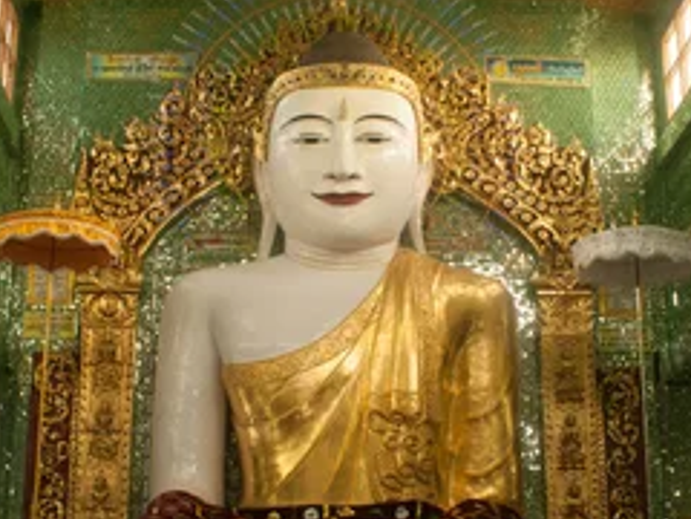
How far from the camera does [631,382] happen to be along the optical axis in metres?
10.4

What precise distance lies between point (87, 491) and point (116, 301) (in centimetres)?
136

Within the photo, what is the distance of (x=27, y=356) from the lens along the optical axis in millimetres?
10450

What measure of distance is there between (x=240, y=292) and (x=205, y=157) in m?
1.71

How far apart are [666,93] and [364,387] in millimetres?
3830

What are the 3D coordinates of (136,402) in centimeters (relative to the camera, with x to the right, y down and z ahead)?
(-146, 100, 1031)

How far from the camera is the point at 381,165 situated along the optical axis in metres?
9.42

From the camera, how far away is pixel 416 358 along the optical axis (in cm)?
914

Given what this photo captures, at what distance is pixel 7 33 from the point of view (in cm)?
1095

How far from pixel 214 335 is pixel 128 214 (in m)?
1.68

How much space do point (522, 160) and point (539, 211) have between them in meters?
0.41

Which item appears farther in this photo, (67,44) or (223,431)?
(67,44)

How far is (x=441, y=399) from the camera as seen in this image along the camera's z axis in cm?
923

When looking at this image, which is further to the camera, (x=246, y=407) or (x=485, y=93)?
(x=485, y=93)

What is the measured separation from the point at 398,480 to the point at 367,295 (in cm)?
126

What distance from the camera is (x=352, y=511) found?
8.02 m

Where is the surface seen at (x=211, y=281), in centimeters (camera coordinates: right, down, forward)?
(-85, 14, 941)

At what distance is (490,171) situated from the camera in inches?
422

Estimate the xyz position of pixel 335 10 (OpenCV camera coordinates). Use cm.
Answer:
(-7, -177, 1056)

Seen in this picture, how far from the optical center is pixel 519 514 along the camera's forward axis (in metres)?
8.50
